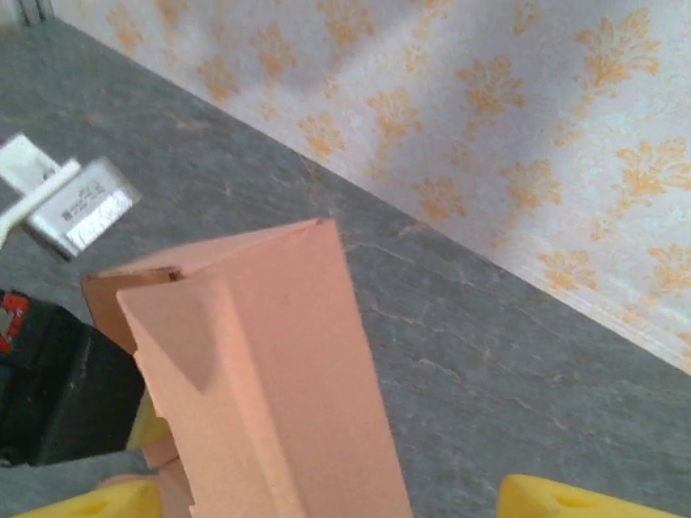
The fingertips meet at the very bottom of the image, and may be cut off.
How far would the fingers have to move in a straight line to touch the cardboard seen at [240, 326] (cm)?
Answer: The cardboard seen at [240, 326] sits 3.8 cm from the gripper's fingertips.
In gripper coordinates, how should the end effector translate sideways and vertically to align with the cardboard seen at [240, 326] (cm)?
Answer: The in-plane displacement from the gripper axis to the cardboard seen at [240, 326] amounts to 1.8 cm to the left and 2.3 cm up.
